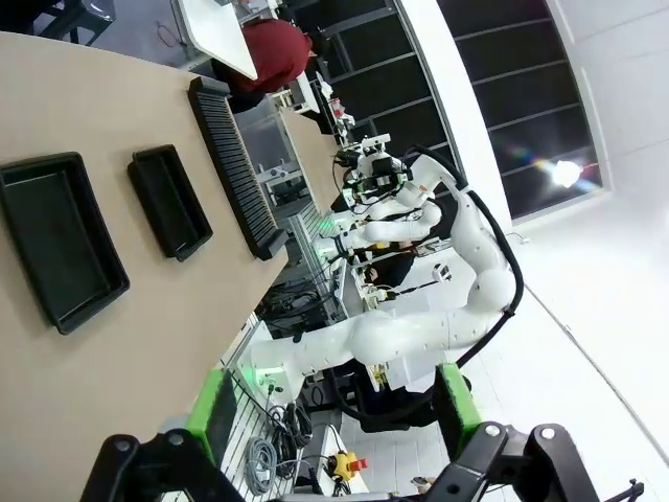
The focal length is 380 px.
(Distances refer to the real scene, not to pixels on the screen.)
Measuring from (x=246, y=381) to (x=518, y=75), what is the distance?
541.9cm

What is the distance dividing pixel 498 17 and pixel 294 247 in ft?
15.62

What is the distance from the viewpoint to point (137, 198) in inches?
21.21

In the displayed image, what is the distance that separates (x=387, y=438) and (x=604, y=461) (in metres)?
1.75

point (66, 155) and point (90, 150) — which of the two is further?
point (90, 150)

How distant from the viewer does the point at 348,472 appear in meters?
1.14

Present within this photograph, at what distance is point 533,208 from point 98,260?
571.1 cm

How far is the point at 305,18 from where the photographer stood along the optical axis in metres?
4.78

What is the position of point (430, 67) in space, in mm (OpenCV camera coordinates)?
(1319, -2615, 4679)

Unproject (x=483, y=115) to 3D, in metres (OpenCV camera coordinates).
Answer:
(2.088, -1.977, 4.785)

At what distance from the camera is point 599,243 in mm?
3759

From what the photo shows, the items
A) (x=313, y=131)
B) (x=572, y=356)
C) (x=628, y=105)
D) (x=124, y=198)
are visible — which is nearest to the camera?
(x=124, y=198)

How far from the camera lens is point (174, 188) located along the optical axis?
0.65m

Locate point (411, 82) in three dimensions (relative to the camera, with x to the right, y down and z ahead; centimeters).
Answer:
(107.5, -245.1, 486.5)

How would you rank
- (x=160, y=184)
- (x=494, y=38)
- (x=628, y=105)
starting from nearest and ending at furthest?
1. (x=160, y=184)
2. (x=628, y=105)
3. (x=494, y=38)

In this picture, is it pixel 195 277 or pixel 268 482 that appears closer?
pixel 195 277

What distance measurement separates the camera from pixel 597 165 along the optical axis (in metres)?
4.65

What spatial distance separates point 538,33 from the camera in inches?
166.64

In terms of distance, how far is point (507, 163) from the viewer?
16.174 feet

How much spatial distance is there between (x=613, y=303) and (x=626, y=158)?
7.838 ft

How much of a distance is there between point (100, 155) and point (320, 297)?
1.78m

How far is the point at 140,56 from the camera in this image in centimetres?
219.1

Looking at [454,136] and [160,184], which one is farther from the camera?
[454,136]
